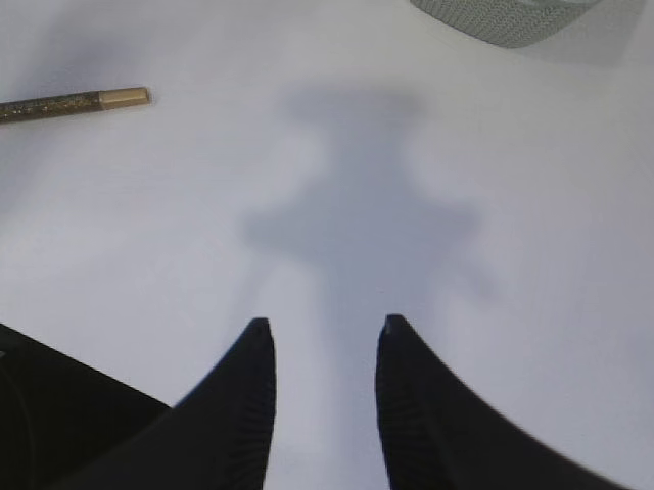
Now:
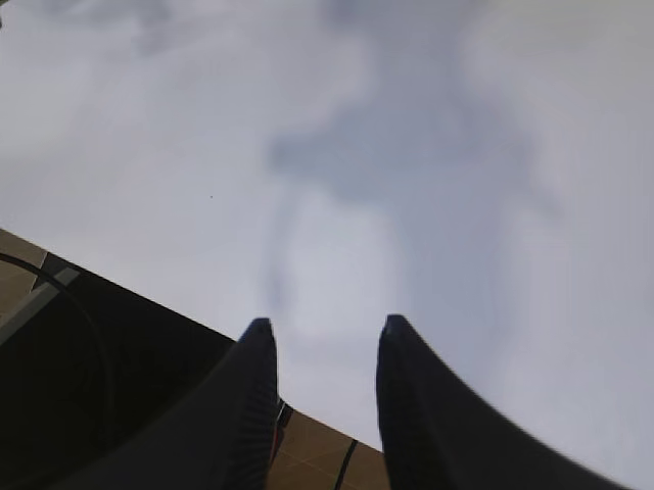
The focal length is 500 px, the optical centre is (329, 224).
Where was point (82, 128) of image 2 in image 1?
[31, 196]
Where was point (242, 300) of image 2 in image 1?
[178, 362]
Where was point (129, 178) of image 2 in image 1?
[73, 244]
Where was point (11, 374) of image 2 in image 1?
out of view
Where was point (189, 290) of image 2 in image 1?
[125, 353]
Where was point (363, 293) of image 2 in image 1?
[295, 353]
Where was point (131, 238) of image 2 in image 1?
[70, 301]
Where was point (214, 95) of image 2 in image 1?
[161, 170]
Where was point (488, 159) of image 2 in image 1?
[406, 231]
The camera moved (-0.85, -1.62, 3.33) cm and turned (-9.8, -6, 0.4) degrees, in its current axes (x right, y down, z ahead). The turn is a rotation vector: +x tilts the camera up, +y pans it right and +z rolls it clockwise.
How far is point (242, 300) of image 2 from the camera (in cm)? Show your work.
In image 1: (178, 362)
Lens distortion: small
Without the rotation = (178, 362) rotated by (9.8, 6, -0.4) degrees = (238, 272)
Disparity in y = 272 - 300 = -28 px
Pixels from centre = 272 - 224 = 48 px
Depth = (focal length · move down - pixels from centre · move ahead) / disparity = (500 · (-1.62) - 48 · 3.33) / (-28) = (-810 - 159.84) / (-28) = -969.84 / (-28) = 34.6 cm
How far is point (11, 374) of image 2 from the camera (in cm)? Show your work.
In image 1: out of view, so can't triangulate
Estimated depth ≈ 57.3 cm
